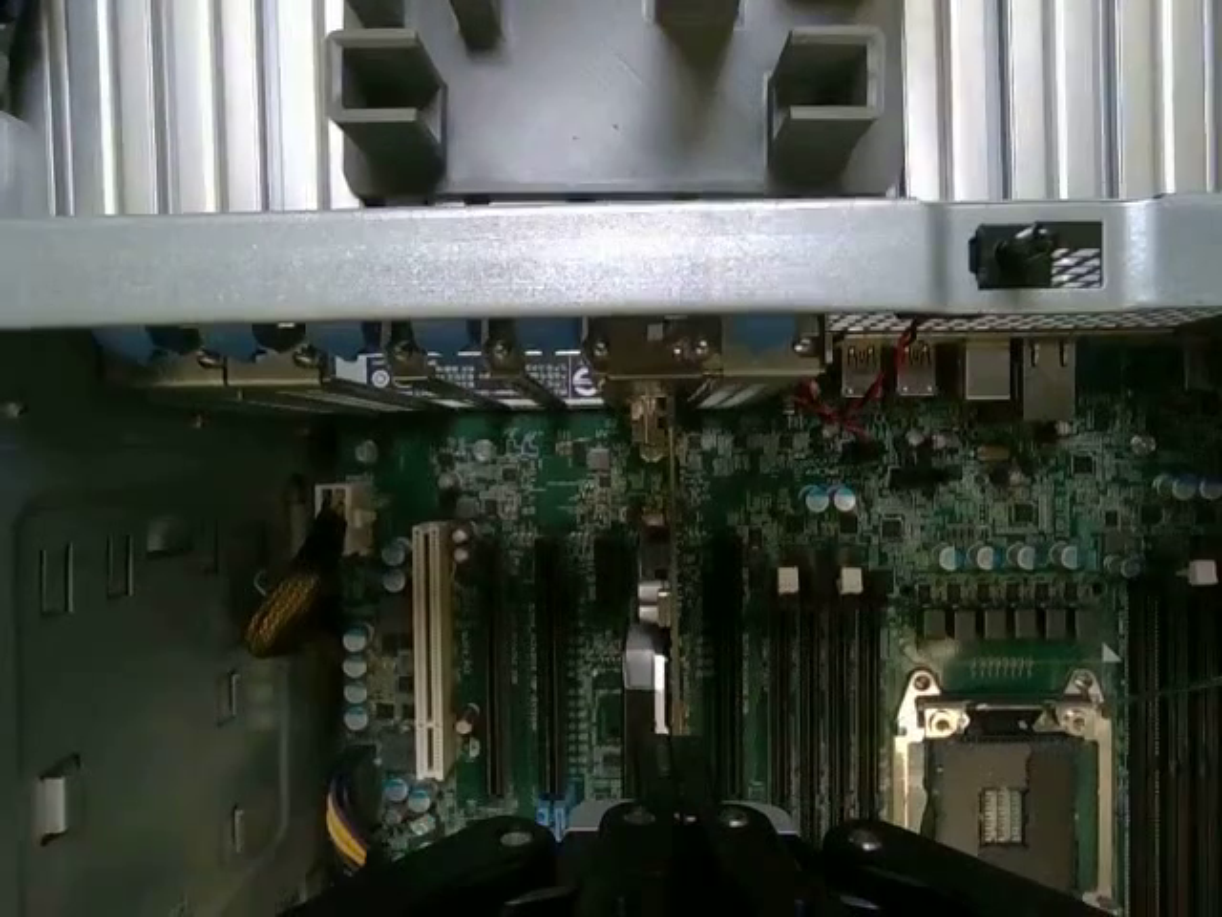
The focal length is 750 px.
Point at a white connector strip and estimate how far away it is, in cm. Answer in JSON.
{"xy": [432, 650], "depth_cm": 25.7}
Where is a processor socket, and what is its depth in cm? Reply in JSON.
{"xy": [995, 772], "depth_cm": 25.8}
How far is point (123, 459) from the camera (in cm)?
16.3
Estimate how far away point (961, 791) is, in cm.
25.8
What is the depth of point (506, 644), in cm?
26.4
